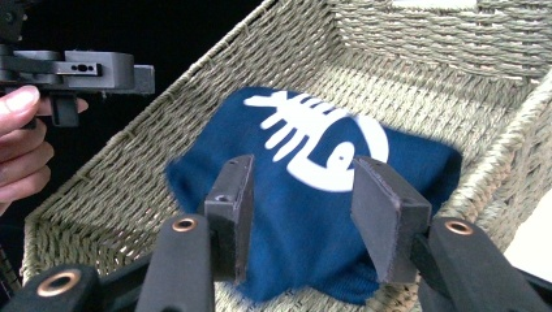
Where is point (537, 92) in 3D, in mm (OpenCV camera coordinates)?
(100, -24, 108)

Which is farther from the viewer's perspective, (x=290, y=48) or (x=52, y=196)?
(x=290, y=48)

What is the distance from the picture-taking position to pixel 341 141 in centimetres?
22.4

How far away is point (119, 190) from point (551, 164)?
13.01 inches

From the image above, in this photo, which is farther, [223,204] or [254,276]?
[254,276]

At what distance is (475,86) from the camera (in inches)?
10.10

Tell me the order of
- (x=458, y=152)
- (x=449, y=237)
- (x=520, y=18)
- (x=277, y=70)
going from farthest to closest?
(x=277, y=70), (x=520, y=18), (x=458, y=152), (x=449, y=237)

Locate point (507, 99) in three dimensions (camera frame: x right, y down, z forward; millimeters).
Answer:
(194, -47, 235)

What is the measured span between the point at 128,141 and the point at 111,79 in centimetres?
9.0

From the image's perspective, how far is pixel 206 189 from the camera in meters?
0.237

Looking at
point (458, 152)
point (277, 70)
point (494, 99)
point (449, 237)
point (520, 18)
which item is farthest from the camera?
point (277, 70)

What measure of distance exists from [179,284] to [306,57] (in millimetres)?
336

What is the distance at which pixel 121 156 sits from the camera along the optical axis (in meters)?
0.267

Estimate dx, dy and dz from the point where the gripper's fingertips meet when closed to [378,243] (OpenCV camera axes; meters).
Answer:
(0.021, 0.019, -0.031)

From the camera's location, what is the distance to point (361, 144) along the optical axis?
214mm

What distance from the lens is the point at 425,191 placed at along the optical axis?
0.181 metres

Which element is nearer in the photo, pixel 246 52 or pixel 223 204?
pixel 223 204

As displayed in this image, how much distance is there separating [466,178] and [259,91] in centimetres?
21.9

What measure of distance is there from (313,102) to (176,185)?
142mm

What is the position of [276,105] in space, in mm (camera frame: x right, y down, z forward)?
(1, -48, 275)

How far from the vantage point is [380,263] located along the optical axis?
0.262ft

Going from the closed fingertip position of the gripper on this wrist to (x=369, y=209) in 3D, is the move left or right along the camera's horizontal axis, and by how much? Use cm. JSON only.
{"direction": "right", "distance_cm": 2.0}

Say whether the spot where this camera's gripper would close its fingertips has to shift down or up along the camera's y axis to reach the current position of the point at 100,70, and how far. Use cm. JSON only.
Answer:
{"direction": "up", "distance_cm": 6.3}

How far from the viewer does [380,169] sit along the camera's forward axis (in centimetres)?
9.1

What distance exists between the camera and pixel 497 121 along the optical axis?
22.7cm

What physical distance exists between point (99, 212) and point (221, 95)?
0.551ft

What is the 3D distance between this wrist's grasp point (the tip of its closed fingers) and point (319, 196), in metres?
0.102
